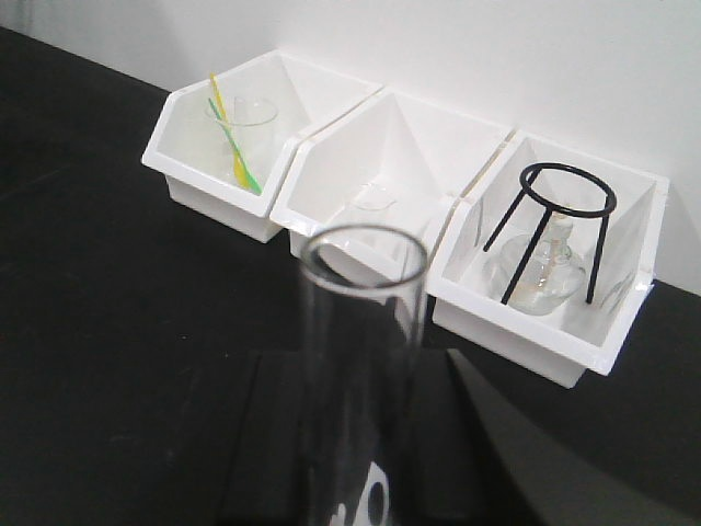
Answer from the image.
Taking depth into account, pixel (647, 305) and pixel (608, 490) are 0.57m apart.
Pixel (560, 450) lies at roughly 0.08m from the camera.
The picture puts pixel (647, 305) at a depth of 0.56m.
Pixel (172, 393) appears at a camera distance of 0.42m.
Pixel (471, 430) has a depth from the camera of 0.09m.
